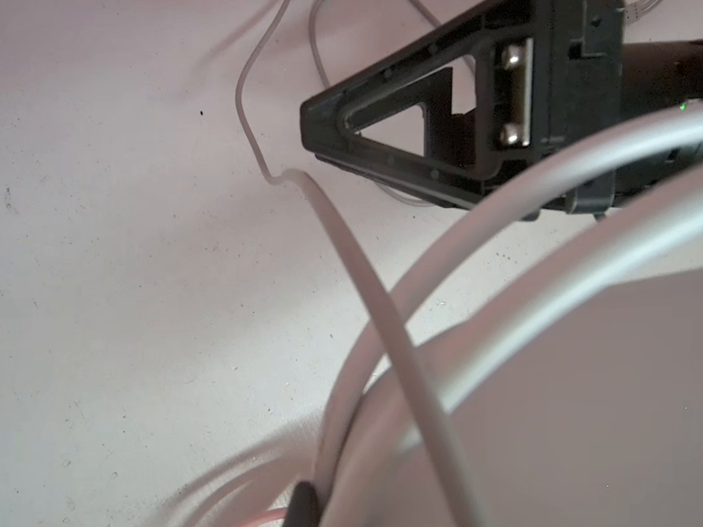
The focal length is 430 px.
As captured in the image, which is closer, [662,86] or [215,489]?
[662,86]

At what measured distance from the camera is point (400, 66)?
149 mm

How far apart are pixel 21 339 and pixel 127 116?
14.7 cm

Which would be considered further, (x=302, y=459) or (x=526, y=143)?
(x=302, y=459)

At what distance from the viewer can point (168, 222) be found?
0.924ft

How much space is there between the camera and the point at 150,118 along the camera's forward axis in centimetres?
27.8

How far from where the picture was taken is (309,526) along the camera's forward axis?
7.8 centimetres

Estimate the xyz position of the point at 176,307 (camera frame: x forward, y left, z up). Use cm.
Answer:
(28.3, 11.8, -2.7)

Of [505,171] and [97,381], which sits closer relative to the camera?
[505,171]

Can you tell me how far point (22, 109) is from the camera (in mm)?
254

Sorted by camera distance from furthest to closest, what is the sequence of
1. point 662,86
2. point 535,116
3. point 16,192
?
point 16,192 > point 662,86 > point 535,116

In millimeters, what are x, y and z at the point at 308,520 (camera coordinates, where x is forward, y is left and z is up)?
(80, 8, -45)

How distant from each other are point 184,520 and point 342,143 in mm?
264

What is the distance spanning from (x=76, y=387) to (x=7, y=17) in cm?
21.9

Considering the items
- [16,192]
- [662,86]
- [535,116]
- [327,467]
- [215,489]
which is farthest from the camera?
[215,489]

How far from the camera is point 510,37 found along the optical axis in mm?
137

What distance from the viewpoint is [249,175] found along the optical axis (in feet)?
0.983

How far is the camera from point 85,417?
10.41 inches

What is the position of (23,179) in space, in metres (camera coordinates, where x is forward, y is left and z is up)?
(0.254, 0.203, 0.049)

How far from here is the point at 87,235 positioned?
266mm

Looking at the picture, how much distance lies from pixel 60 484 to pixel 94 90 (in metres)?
0.235

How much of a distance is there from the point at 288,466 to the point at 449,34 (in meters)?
0.274

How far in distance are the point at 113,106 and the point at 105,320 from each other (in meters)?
0.129
